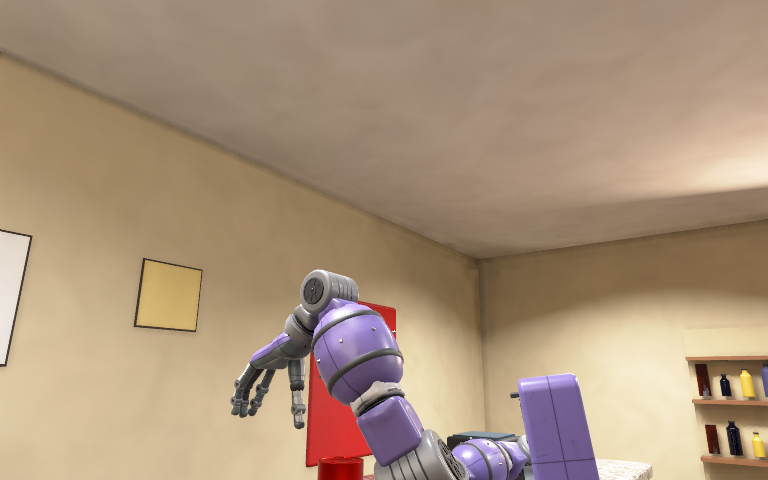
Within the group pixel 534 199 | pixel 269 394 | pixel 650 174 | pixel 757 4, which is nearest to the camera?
pixel 757 4

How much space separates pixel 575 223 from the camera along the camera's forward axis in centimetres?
452.3

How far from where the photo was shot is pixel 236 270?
119.02 inches

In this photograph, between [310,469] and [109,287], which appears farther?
[310,469]

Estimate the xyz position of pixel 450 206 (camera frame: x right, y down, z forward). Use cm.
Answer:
(54.6, -27.5, 409.6)

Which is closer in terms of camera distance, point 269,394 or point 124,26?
point 124,26

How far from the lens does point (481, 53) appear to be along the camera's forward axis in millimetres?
2164

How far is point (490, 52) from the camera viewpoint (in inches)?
84.92

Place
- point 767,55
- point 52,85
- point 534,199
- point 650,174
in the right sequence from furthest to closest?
point 534,199, point 650,174, point 52,85, point 767,55

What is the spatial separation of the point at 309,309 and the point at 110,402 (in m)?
2.069

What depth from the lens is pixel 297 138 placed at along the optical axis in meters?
2.945

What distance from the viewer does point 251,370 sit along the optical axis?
0.806m

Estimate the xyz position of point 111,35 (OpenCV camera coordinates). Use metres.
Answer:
(-1.128, -0.846, 2.065)

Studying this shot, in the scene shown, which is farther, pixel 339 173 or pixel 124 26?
pixel 339 173

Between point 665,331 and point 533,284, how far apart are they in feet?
4.363

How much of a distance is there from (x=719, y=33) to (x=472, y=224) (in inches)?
106.05

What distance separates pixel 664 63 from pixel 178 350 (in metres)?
2.742

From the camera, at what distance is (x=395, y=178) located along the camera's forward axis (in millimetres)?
3528

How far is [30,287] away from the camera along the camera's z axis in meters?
2.129

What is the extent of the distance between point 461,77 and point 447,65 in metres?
0.120

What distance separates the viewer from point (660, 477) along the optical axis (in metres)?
4.402

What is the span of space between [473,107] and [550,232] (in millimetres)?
2562

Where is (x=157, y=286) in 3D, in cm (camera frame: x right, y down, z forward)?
(-117.4, 24.1, 258.5)
